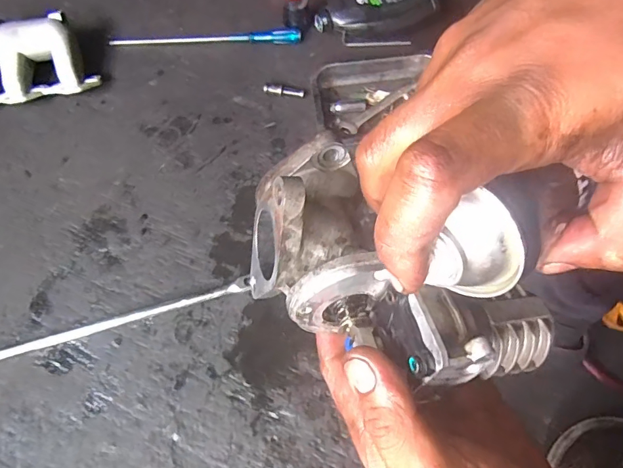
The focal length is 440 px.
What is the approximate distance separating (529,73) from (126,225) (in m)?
0.74

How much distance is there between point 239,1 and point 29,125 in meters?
0.49

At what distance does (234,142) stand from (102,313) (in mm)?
369

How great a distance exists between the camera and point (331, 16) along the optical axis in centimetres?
85.3

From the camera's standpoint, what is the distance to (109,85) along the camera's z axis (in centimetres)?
87.7

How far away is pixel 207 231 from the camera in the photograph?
0.76 m

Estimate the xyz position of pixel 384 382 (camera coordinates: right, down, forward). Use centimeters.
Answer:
(3.1, 6.2, 18.6)

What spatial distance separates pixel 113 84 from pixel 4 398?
0.59 metres

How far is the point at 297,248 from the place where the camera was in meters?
0.22

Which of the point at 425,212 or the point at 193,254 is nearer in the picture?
the point at 425,212

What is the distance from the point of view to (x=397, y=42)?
874 mm

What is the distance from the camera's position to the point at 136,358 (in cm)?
68.9

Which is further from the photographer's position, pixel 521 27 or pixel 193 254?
pixel 193 254

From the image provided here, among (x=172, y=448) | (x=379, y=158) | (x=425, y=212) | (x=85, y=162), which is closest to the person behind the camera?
(x=425, y=212)

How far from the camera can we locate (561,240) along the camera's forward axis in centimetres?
17.6

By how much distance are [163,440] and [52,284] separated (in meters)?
0.32

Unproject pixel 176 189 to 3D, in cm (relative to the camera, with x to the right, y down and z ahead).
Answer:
(-24.0, -7.9, 79.0)

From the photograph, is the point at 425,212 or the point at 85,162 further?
the point at 85,162

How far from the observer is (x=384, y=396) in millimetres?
184

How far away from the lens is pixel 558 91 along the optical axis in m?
0.14

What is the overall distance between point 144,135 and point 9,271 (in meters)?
0.33

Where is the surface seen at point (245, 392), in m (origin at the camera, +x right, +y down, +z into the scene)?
(-0.099, 0.238, 0.664)

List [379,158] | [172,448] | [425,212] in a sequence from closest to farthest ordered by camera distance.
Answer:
[425,212]
[379,158]
[172,448]
